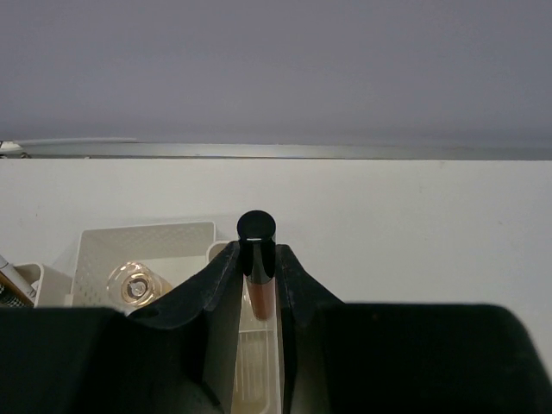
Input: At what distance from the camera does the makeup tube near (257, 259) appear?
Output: 4.9 in
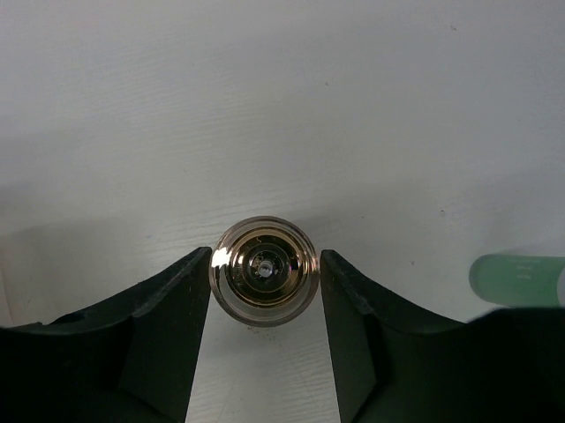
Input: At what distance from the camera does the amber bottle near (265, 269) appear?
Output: 5.5 in
